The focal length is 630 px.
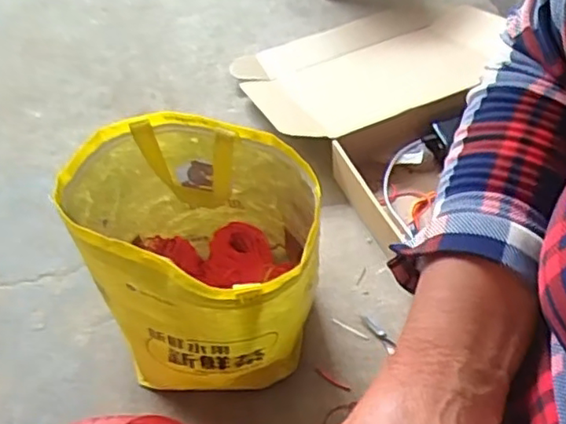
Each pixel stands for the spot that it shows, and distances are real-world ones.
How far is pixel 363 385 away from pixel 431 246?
0.484m

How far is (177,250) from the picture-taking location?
2.663 ft

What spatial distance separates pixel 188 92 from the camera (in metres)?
1.093

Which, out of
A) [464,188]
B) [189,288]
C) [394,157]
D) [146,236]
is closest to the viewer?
[464,188]

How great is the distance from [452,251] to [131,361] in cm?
56.8

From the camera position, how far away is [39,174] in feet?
3.285

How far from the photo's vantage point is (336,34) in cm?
108.3

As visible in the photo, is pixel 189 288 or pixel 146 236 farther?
pixel 146 236

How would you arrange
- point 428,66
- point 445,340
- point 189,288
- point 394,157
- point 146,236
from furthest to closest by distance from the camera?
point 428,66 → point 394,157 → point 146,236 → point 189,288 → point 445,340

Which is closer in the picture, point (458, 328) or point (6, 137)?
point (458, 328)

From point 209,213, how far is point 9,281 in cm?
30.6

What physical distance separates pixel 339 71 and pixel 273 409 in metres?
0.588

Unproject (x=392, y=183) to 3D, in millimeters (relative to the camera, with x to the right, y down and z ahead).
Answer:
(156, -41, 894)

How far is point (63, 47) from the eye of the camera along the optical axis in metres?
1.198

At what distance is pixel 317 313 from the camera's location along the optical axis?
2.622 ft

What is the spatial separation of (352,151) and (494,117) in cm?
55.4

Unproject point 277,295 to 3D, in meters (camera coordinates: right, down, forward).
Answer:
(-0.005, 0.077, 0.576)

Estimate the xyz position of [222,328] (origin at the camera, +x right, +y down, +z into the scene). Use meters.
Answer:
(-0.057, 0.110, 0.592)

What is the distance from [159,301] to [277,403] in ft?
0.741

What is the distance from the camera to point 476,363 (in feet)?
0.866

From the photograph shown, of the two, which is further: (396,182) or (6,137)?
(6,137)

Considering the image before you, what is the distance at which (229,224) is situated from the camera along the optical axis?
2.731 feet

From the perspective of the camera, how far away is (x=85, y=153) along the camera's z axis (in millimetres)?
655
